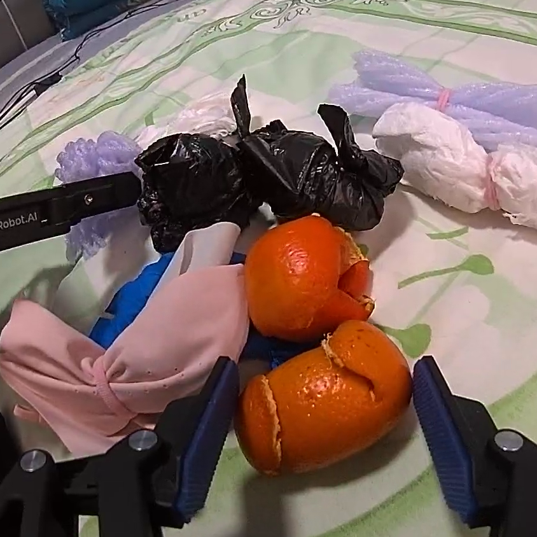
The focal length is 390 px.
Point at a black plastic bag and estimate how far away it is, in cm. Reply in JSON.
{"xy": [294, 170], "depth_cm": 15.8}
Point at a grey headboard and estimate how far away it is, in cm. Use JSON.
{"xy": [32, 24], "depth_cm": 113.2}
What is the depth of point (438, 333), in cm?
14.4
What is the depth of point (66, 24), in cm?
103.4
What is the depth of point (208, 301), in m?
0.131
